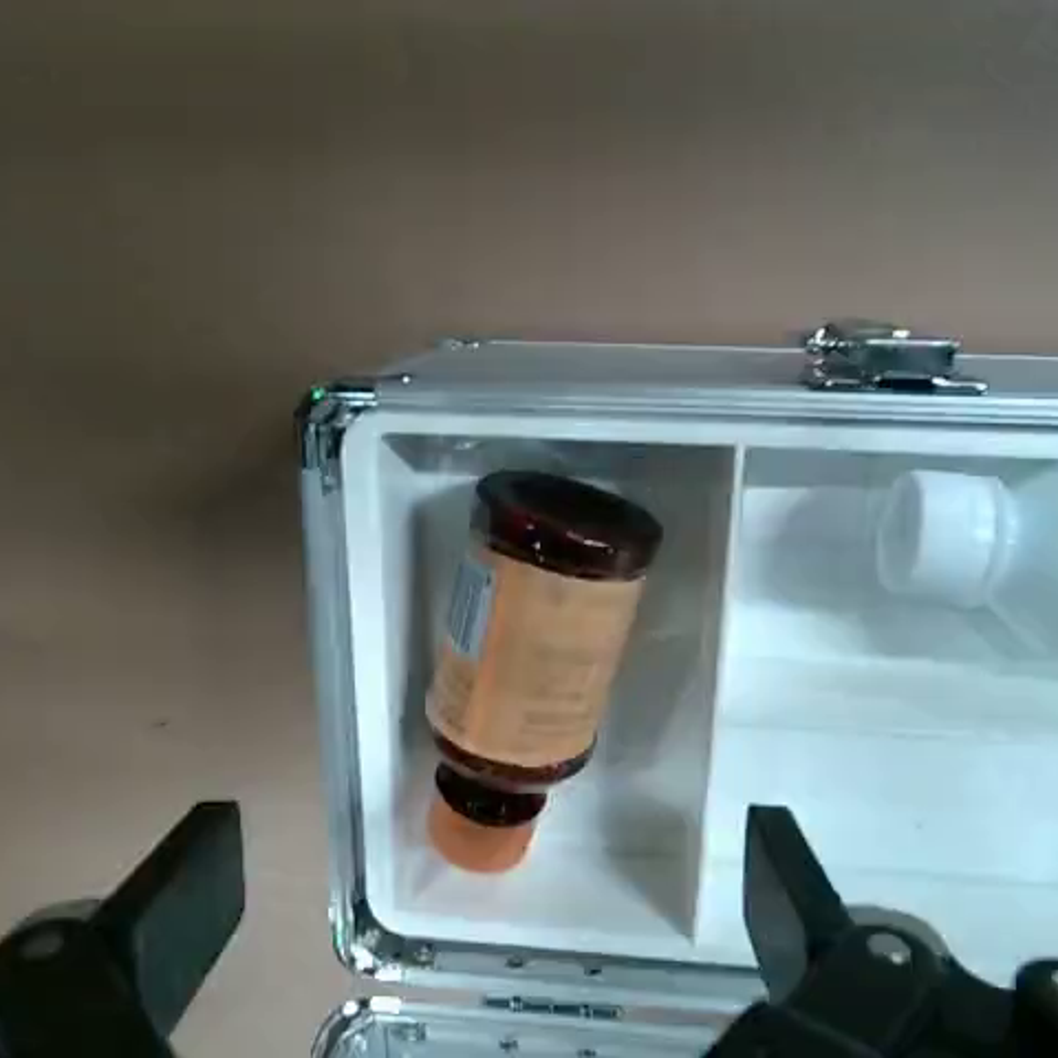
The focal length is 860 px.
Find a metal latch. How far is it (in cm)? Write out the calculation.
Position in the image: (856, 353)
Opposite edges: (808, 353), (954, 359)
Size in the image = √((954 − 808)² + (359 − 353)²) = 146 px
Real size ≈ 3.1 cm
Depth = focal length × real size / size in the image = 860 × 3.1 / 146 = 18.3 cm
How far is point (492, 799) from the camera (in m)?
0.209
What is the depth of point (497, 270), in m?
0.284
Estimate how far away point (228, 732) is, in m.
0.349
